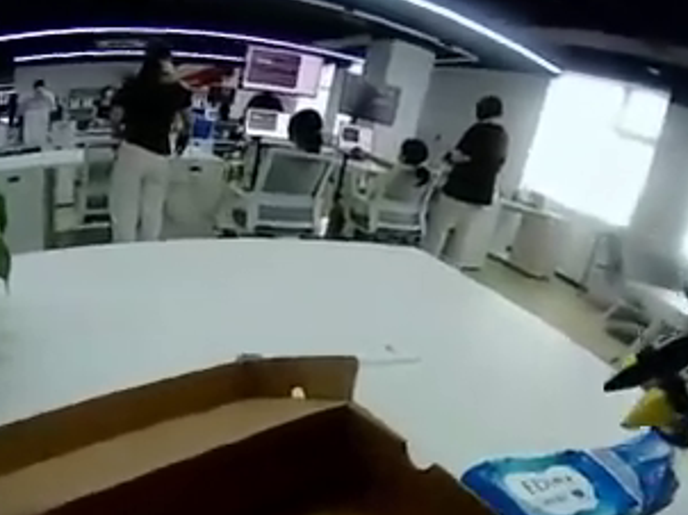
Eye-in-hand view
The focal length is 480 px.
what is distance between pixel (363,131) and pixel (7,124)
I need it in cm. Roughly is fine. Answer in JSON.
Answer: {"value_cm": 386}
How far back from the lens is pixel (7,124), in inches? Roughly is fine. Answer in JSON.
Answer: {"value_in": 168}
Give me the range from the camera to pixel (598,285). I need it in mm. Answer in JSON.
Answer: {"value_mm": 4304}
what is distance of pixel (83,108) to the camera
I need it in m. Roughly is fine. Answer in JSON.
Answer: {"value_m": 5.24}
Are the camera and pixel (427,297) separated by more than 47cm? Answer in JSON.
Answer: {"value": true}
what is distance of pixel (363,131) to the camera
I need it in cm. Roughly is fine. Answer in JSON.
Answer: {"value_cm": 387}
